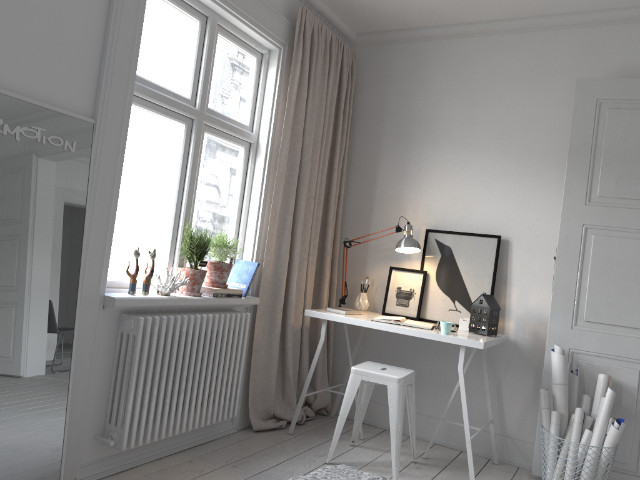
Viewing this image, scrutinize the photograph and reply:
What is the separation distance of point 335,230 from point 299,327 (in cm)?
79

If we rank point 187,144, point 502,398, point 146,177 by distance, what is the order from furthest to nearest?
1. point 502,398
2. point 187,144
3. point 146,177

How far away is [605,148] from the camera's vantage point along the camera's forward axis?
3191 mm

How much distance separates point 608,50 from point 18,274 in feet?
11.1

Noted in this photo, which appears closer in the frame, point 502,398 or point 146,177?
point 146,177

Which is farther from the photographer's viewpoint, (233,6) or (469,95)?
(469,95)

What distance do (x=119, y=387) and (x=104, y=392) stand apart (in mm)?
68

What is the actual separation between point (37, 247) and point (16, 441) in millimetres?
715

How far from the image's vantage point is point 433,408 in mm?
3657

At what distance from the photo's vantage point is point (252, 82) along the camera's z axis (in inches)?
133

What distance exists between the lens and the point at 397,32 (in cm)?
395

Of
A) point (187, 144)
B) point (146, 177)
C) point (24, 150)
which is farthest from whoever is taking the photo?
point (187, 144)

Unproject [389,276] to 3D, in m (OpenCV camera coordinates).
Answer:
(0.47, 0.26, 3.78)

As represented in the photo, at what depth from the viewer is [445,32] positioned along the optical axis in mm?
3803

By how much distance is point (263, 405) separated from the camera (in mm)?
3461

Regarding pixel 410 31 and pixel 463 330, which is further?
pixel 410 31

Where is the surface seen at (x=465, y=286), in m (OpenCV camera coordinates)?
(0.93, 0.31, 3.56)

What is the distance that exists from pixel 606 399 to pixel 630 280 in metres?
0.68

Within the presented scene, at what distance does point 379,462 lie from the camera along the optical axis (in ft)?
10.3

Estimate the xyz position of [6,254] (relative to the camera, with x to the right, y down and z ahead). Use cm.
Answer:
(-112, 6, 198)

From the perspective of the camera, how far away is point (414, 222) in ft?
12.6

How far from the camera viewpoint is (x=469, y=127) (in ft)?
12.2

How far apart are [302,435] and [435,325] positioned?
42.4 inches
